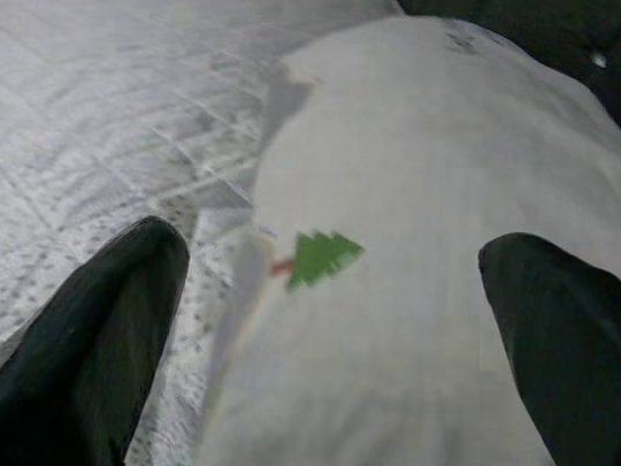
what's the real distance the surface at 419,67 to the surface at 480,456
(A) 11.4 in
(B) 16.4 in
(A)
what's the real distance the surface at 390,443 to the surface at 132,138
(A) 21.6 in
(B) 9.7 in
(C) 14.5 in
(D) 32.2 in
(A)
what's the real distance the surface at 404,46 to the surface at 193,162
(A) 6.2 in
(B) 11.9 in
(B)
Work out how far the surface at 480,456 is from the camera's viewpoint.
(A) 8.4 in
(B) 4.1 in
(A)
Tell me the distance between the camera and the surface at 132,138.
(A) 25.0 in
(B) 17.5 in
(A)
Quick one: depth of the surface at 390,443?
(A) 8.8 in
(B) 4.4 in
(A)
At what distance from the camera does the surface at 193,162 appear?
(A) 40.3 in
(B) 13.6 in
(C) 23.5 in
(C)
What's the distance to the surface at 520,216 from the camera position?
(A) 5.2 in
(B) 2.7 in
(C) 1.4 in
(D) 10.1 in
(D)
